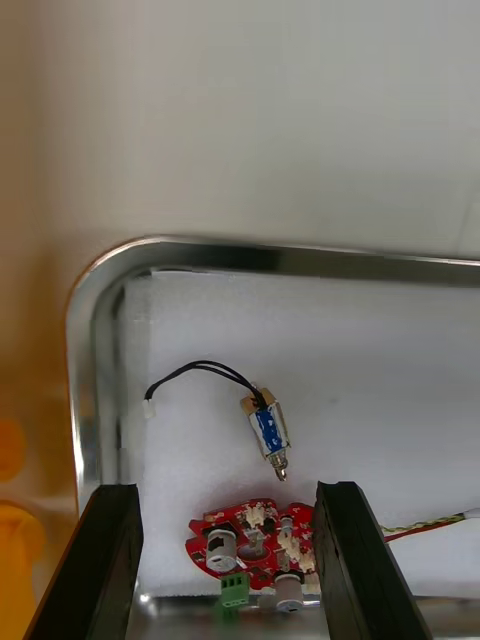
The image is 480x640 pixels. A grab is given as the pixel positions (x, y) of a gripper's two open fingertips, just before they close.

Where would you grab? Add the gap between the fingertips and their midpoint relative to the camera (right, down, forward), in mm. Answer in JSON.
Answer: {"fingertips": [[238, 447], [306, 418]], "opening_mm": 38, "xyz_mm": [22, 64, 204]}

